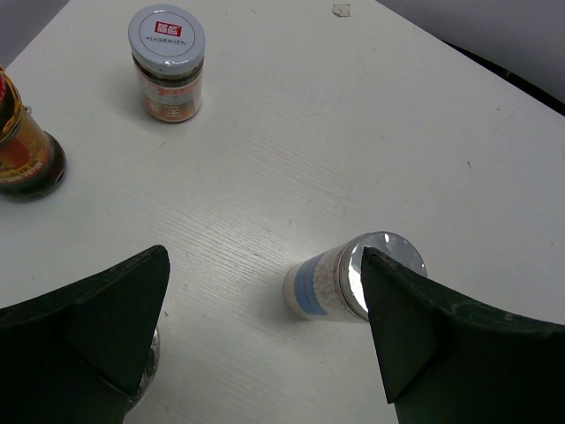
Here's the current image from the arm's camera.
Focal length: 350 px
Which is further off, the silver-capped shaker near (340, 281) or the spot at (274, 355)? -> The spot at (274, 355).
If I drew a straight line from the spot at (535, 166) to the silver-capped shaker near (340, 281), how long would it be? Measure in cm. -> Roughly 42.7 centimetres.
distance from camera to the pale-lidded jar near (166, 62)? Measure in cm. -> Roughly 27.7 centimetres.
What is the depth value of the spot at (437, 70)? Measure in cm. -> Roughly 47.7 centimetres.
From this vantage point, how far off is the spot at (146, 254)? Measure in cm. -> Roughly 12.9 centimetres.
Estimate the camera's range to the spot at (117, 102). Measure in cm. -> Roughly 35.6 centimetres.
